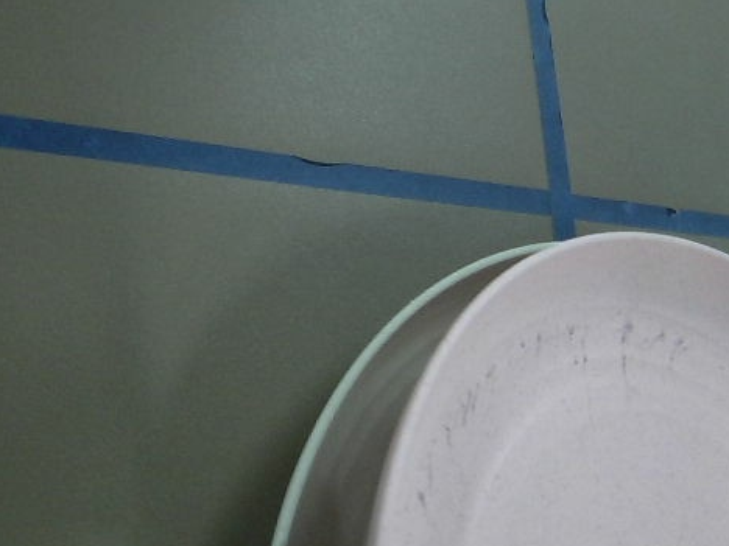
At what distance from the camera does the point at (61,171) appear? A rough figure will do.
I'd estimate 20 centimetres.
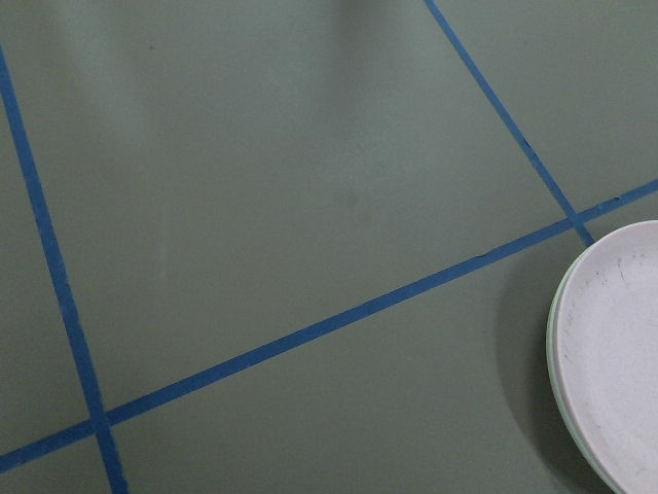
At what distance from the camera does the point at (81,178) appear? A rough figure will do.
I'd estimate 36 centimetres.
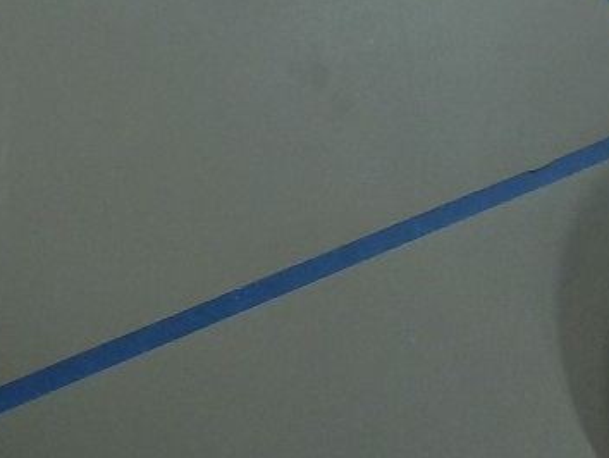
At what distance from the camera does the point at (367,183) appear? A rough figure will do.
I'd estimate 37 centimetres.
